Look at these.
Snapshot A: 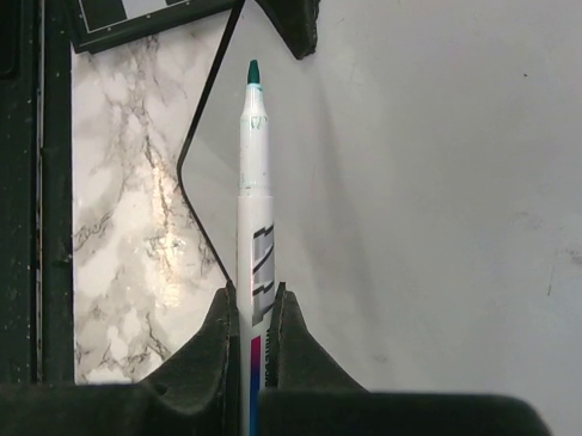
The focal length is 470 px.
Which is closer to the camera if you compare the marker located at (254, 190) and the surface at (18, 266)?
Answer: Looks like the marker located at (254, 190).
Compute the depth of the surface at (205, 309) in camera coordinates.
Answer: Looks like 36.9 centimeters.
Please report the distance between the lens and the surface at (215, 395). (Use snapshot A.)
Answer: It's 6.9 centimeters away.
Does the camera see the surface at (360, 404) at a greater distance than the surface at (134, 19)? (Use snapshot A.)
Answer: No.
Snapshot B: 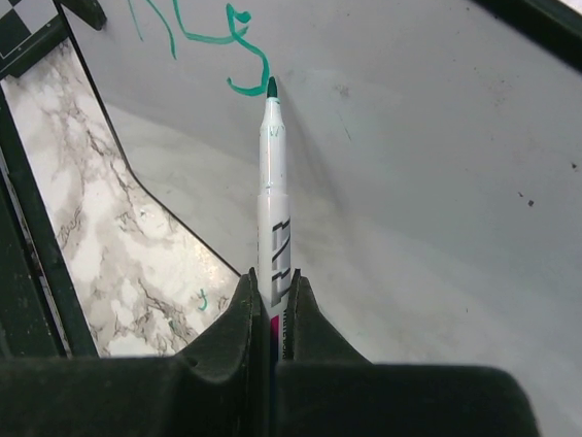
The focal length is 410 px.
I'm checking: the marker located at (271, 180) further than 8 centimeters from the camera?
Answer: Yes.
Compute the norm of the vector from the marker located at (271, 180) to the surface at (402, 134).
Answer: About 4.0 centimeters apart.
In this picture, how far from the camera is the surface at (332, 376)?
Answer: Somewhere near 3.3 centimeters.
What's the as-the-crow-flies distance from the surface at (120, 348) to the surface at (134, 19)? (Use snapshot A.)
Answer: It's about 27.8 centimeters.
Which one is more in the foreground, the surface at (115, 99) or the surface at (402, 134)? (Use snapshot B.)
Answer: The surface at (402, 134) is nearer.
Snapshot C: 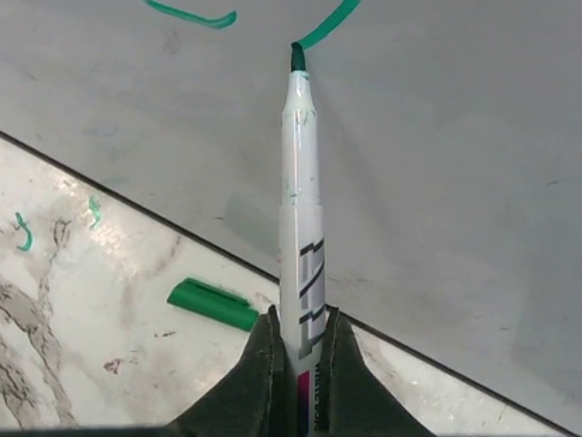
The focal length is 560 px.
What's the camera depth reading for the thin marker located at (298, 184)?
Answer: About 12.1 centimeters.
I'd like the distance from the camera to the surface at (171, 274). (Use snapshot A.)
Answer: Maybe 37.6 centimeters.
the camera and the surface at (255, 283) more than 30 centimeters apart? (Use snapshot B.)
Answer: No.
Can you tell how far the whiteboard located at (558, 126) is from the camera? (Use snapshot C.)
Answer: Roughly 10.9 centimeters.
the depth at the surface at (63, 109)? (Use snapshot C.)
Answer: Close to 22.1 centimeters.
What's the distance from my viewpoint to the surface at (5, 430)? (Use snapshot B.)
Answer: The surface at (5, 430) sits about 3.1 centimeters away.
